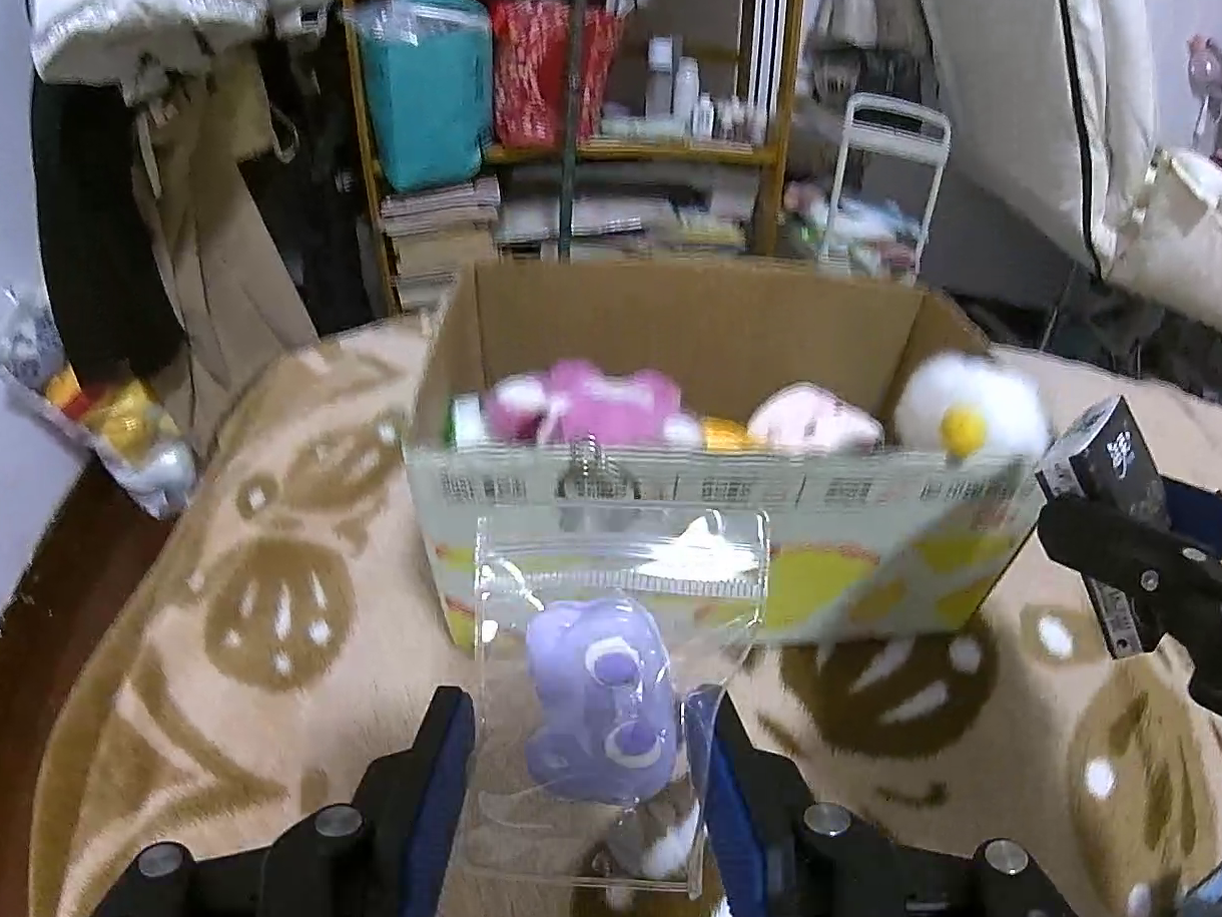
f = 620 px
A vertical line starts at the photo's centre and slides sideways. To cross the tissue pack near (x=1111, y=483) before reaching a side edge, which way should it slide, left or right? right
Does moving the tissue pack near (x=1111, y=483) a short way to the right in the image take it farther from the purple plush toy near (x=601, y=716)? yes
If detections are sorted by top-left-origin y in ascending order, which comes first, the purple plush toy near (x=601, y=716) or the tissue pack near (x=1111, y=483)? the tissue pack
